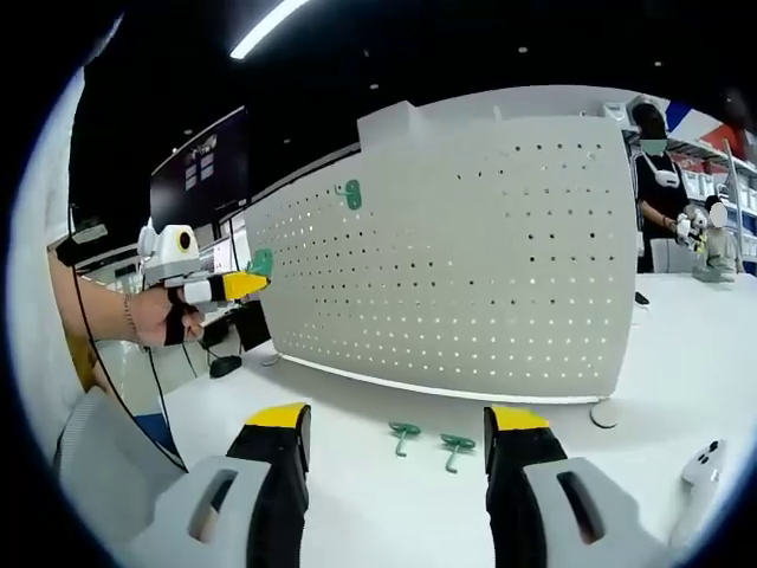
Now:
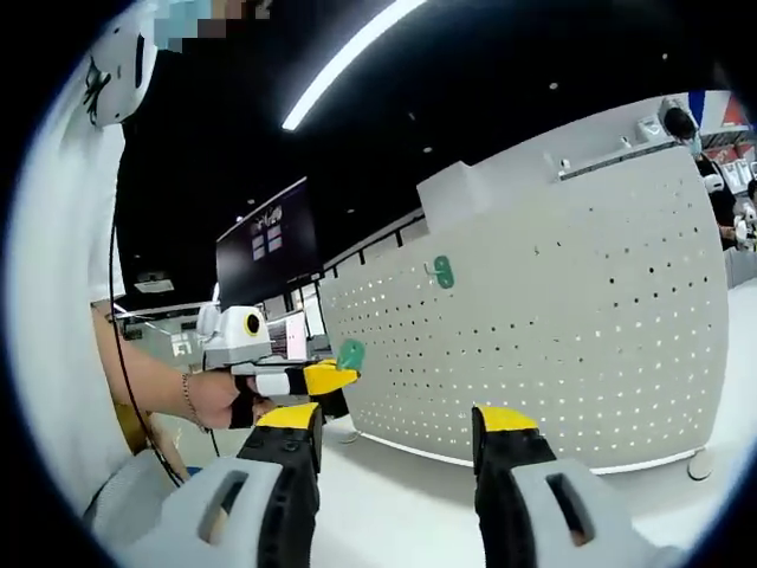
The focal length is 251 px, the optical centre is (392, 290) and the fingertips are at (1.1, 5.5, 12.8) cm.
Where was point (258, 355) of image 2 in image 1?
[188, 270]
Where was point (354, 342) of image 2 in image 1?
[266, 251]
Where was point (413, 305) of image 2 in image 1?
[325, 225]
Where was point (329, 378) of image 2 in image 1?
[243, 284]
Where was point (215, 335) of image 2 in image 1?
[153, 254]
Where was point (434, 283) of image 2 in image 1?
[344, 204]
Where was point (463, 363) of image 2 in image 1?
[373, 282]
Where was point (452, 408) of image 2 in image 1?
[369, 325]
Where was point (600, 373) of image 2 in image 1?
[511, 298]
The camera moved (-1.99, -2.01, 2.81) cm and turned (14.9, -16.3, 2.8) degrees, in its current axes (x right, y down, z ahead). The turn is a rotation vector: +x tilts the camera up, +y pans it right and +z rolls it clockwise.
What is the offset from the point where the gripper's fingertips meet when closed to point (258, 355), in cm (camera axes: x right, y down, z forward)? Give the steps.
Match in image 1: (188, 270)
Lens distortion: too large to triangulate
Estimated depth ≈ 25.4 cm
Right of the camera ≈ -15.6 cm
Down from the camera ≈ 7.5 cm
Offset = (right, down, depth) - fingertips = (-15.6, 7.5, 25.4) - (1.1, 5.5, 12.8) = (-16.7, 2.0, 12.6) cm
Is that point where the fingertips would close? no
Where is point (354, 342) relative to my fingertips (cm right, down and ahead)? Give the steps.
Match in image 1: (266, 251)
Lens distortion: too large to triangulate
Estimated depth ≈ 23.9 cm
Right of the camera = (x - centre x) × depth / focal length = (354 - 392) × 23.9 / 251 = -3.6 cm
Down from the camera = (y - centre y) × depth / focal length = (342 - 290) × 23.9 / 251 = 5.0 cm
Offset = (right, down, depth) - fingertips = (-3.6, 5.0, 23.9) - (1.1, 5.5, 12.8) = (-4.7, -0.5, 11.1) cm
Is that point where the fingertips would close? no
